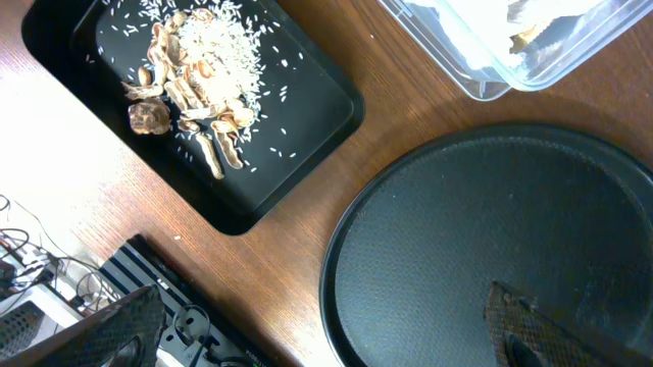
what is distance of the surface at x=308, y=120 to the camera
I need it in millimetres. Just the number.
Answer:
324
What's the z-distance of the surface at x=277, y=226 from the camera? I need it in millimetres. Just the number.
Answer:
357
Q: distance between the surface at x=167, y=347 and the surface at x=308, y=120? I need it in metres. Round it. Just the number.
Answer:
0.30
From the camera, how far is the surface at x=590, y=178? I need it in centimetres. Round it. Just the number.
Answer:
32
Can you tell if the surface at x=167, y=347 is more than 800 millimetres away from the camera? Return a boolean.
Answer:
false
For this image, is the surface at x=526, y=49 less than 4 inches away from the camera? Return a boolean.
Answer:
false
